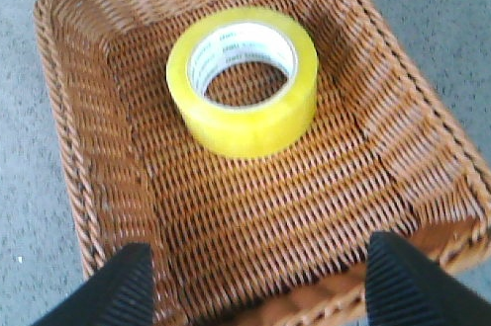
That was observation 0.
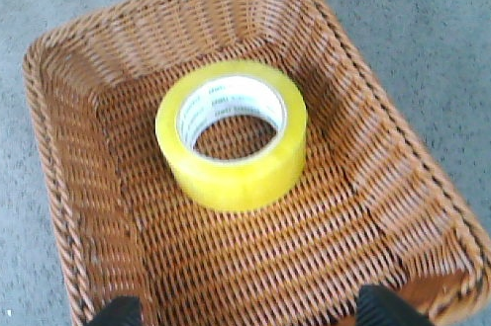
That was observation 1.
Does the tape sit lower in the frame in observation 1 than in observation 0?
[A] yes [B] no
[A] yes
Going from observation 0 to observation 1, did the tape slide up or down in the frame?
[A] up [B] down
[B] down
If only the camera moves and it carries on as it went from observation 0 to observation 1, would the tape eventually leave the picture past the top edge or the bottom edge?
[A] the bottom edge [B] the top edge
[A] the bottom edge
